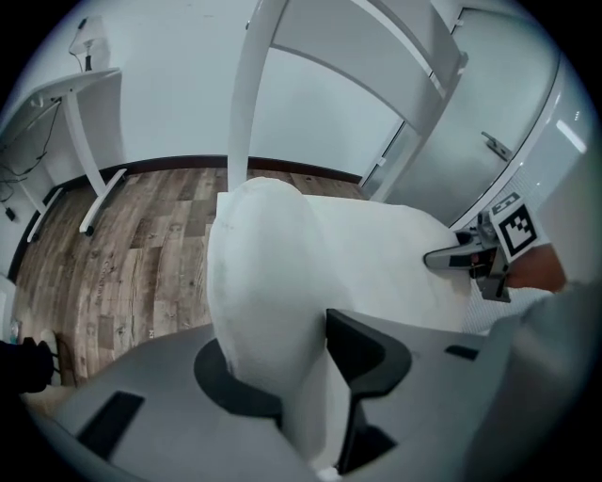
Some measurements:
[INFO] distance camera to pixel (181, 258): 509 mm
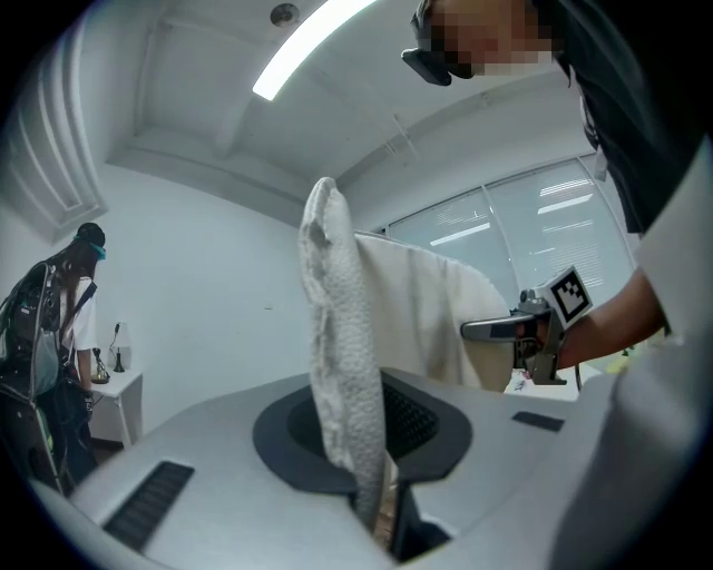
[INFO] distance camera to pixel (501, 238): 1221 mm
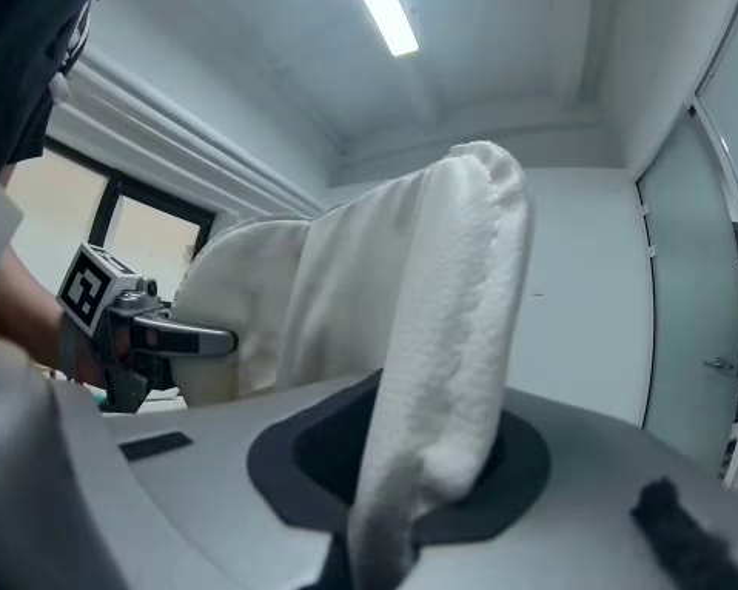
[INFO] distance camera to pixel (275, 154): 2039 mm
